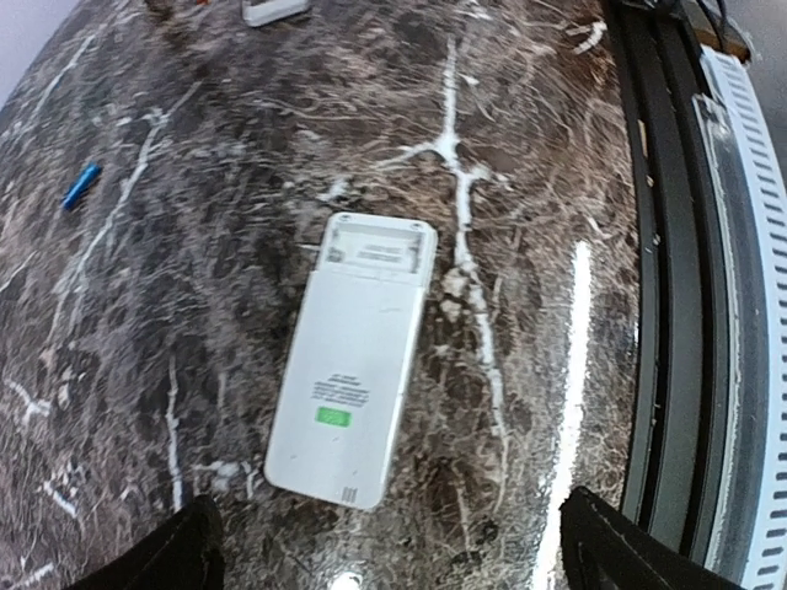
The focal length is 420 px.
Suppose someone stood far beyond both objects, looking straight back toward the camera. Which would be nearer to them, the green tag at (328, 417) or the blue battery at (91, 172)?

the blue battery

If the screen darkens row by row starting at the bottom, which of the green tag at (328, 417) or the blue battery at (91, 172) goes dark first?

the green tag

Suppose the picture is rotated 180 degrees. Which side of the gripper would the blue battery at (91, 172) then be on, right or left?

right

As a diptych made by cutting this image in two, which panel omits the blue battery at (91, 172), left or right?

right

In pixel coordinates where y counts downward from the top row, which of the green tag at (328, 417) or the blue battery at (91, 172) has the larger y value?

the green tag

